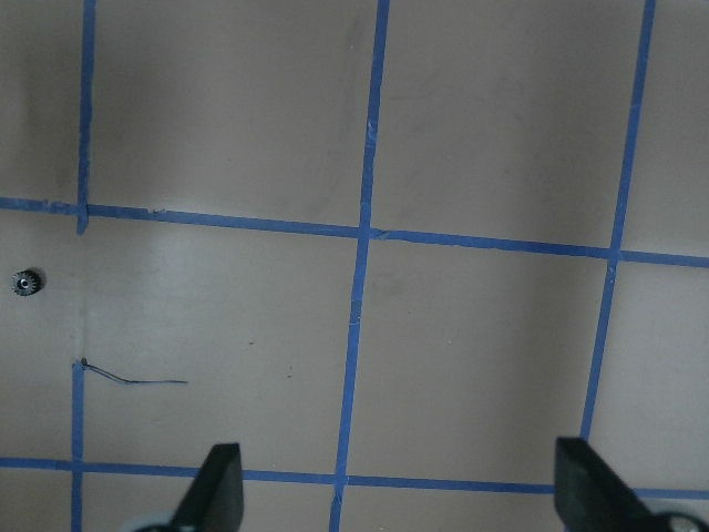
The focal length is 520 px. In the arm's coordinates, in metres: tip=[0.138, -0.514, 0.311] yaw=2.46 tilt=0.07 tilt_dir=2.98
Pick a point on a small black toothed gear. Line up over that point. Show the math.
Small black toothed gear: pixel (28, 283)
Spot straight below the gripper: (349, 303)
Gap right in the picture ≈ -0.280 m
Gap up in the picture ≈ 0.028 m
Picture right, in the arm's axes = (cos(yaw), sin(yaw)) = (cos(2.46), sin(2.46)) = (-0.777, 0.630)
Picture up, in the arm's axes = (-sin(yaw), cos(yaw)) = (-0.630, -0.777)
Move = gap right * picture right + gap up * picture up = -0.280 * (-0.777, 0.630) + 0.028 * (-0.630, -0.777) = (0.200, -0.198) m
New position = tip + move = (0.138, -0.514) + (0.200, -0.198) = (0.338, -0.712) m
Length of the move = sqrt(0.200^2 + (-0.198)^2) = 0.281 m
Lined up to begin with (within 0.02 m)? 0.281 >= 0.02, so no
